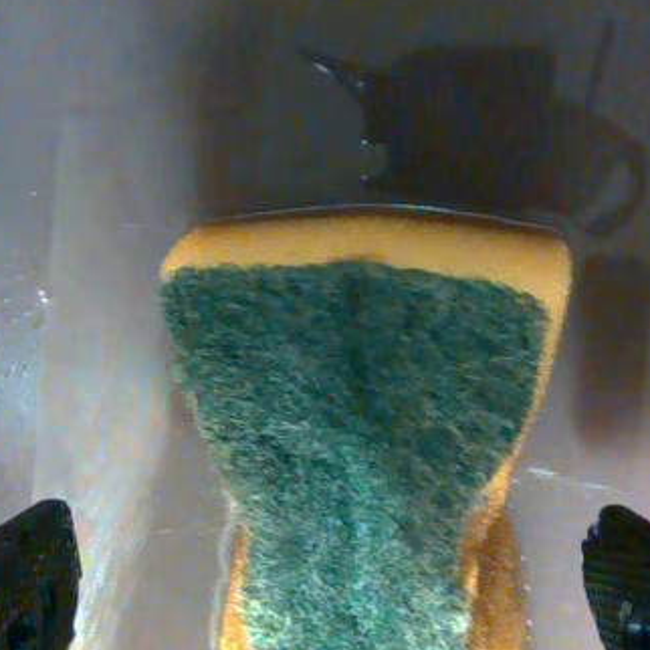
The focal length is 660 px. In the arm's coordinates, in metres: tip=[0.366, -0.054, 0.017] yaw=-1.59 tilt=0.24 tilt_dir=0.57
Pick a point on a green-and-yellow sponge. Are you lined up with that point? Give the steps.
Green-and-yellow sponge: at (358, 416)
Going straight down, the gripper lands at: (325, 537)
Offset right in the image ≈ 0.005 m
Offset up in the image ≈ 0.022 m
Image right, in the arm's axes = (cos(yaw), sin(yaw)) = (cos(-1.59), sin(-1.59)) = (-0.019, -1.000)
Image up, in the arm's axes = (-sin(yaw), cos(yaw)) = (1.000, -0.019)
Move = offset right × image right + offset up × image up = 0.005 × (-0.019, -1.000) + 0.022 × (1.000, -0.019) = (0.022, -0.005) m
Goal = tip + move = (0.366, -0.054) + (0.022, -0.005) = (0.388, -0.059) m
Distance to move = √(0.022² + (-0.005)²) = 0.023 m
Lined up (within 0.02 m)? 0.023 ≥ 0.02, so no
